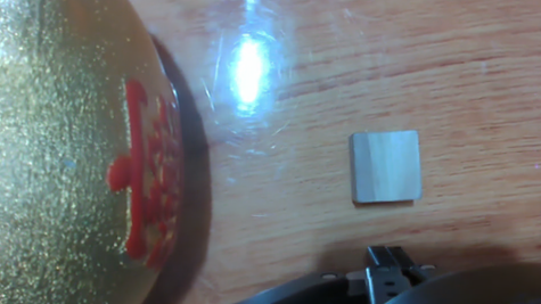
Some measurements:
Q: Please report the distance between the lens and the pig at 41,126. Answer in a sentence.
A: Measured from the camera, the pig at 41,126 is 14.2 cm away.
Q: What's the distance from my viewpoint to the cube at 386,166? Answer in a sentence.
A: The range from the camera to the cube at 386,166 is 21.6 cm.
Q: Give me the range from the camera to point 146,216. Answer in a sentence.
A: The camera sees point 146,216 at a depth of 16.9 cm.
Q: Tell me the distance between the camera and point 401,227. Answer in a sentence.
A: The distance from the camera to point 401,227 comes out to 24.7 cm.
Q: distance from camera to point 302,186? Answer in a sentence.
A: The distance from the camera to point 302,186 comes out to 24.9 cm.
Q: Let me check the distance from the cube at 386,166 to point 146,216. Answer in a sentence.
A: The distance of the cube at 386,166 from point 146,216 is about 10.2 cm.
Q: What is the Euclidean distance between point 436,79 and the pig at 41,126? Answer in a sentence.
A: The distance of point 436,79 from the pig at 41,126 is about 17.9 cm.
